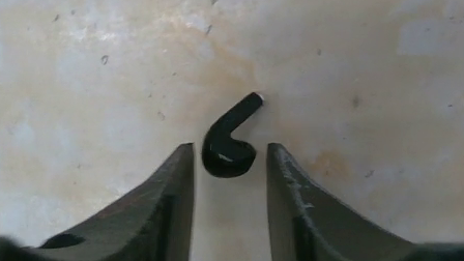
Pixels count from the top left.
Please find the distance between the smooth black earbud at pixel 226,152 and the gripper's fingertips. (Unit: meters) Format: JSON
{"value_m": 0.009}
